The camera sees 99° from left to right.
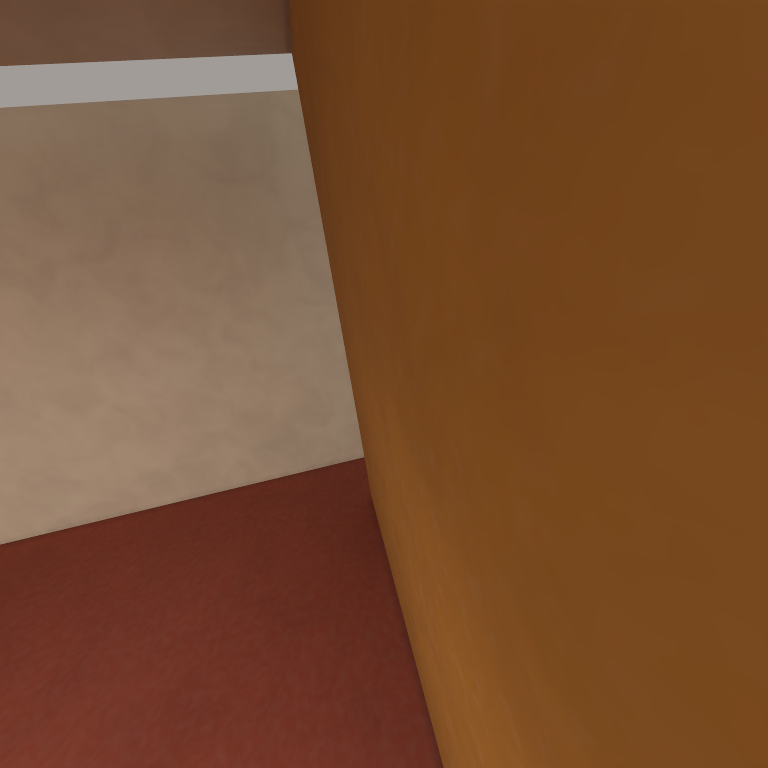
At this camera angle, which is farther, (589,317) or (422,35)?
(422,35)

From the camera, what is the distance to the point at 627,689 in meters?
0.203

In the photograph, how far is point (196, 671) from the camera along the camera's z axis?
1.965m

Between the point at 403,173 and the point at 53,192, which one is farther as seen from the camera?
the point at 53,192

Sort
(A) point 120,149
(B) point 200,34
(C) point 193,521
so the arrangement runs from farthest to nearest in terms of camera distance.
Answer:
1. (C) point 193,521
2. (A) point 120,149
3. (B) point 200,34

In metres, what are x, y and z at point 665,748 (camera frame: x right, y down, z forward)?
(0.158, 0.205, 0.182)

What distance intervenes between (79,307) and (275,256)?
1.518 meters

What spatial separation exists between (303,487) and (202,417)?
1181 mm

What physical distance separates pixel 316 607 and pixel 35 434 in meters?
2.794

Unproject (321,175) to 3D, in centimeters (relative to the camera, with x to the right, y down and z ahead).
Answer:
(-28.6, -95.4, 148.1)

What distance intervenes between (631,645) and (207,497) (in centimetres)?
384.5

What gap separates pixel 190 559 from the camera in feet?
8.815

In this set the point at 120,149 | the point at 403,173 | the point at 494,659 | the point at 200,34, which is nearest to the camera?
the point at 403,173

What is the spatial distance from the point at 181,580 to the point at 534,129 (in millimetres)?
3324

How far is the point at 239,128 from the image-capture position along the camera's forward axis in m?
2.257

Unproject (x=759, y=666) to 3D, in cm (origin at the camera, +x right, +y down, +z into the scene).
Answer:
(14.8, 11.1, 12.7)

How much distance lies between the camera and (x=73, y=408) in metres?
2.746

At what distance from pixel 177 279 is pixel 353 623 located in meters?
2.800

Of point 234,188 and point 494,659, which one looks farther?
point 234,188

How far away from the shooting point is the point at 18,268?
2.294 metres

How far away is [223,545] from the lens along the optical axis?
9.102 ft

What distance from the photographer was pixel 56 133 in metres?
2.067

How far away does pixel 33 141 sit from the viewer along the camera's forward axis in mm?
2059
